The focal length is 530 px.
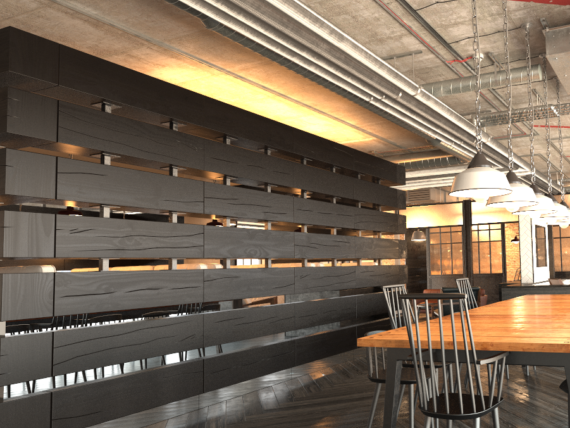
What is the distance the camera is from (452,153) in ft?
23.5

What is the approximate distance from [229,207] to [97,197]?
1.24 metres

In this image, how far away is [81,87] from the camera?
4323 mm

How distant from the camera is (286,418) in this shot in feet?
14.1

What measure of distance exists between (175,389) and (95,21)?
9.59ft

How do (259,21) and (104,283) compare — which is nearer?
(259,21)

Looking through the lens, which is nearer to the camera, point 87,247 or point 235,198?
point 87,247

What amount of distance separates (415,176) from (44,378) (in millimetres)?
6353

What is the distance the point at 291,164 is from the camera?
603cm

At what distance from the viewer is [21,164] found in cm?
399

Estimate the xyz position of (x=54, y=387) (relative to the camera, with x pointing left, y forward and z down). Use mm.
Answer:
(1442, 4071, 1149)

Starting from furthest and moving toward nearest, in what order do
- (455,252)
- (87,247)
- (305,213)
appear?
(455,252)
(305,213)
(87,247)

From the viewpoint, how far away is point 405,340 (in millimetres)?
2597

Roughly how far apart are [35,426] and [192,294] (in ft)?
4.60

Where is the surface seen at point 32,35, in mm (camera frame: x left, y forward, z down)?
(1549, 4110, -1146)

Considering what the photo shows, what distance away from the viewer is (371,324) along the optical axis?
7.07m

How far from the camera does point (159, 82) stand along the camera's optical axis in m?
4.82

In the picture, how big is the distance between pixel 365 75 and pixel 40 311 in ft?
9.08

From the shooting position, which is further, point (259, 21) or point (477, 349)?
point (259, 21)

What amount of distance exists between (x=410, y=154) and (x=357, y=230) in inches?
77.9

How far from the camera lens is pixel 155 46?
5.08 meters

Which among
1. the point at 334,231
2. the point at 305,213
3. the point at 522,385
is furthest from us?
the point at 334,231

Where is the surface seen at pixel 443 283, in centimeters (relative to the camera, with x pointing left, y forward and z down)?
(-407, 1340, 185)
